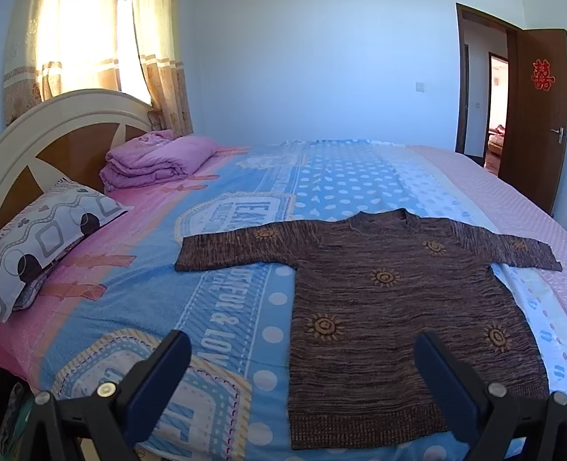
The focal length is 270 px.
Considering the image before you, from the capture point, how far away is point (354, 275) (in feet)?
1.485

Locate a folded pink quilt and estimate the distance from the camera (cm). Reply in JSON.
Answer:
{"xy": [155, 164], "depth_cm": 106.9}

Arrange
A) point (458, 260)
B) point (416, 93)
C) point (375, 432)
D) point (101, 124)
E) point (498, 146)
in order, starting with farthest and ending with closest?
point (498, 146)
point (416, 93)
point (101, 124)
point (458, 260)
point (375, 432)

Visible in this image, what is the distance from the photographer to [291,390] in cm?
27.7

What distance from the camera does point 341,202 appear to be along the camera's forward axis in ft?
2.429

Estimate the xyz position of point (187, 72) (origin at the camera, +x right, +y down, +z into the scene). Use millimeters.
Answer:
(-840, -1379, 1910)

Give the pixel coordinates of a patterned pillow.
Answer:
[41,242]

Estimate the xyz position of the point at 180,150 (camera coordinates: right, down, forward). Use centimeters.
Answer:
(-48.4, -37.9, 115.1)

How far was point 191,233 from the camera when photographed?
2.123 feet

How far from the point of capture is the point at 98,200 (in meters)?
0.725

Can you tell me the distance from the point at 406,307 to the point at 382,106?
2.303 m

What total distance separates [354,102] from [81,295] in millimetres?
2417

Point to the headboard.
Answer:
(24,155)

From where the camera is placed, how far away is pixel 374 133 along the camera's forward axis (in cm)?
228.1

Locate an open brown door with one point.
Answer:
[535,120]

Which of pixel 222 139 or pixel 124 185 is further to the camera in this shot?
pixel 222 139

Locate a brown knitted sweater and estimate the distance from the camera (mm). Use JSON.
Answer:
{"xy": [395, 308], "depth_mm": 369}

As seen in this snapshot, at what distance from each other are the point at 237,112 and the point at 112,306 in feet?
7.535

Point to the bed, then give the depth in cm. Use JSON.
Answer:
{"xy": [229, 308], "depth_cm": 40.6}

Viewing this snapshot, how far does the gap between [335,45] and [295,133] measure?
0.939 m

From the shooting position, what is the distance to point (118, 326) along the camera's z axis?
0.362 metres

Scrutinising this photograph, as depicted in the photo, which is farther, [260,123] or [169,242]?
[260,123]

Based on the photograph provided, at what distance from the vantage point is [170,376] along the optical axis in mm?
82
